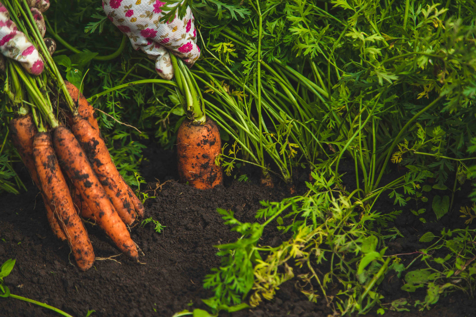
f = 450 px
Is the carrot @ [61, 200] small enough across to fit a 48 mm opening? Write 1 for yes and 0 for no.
1
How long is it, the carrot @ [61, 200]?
166 mm
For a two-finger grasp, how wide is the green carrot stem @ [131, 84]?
5 mm
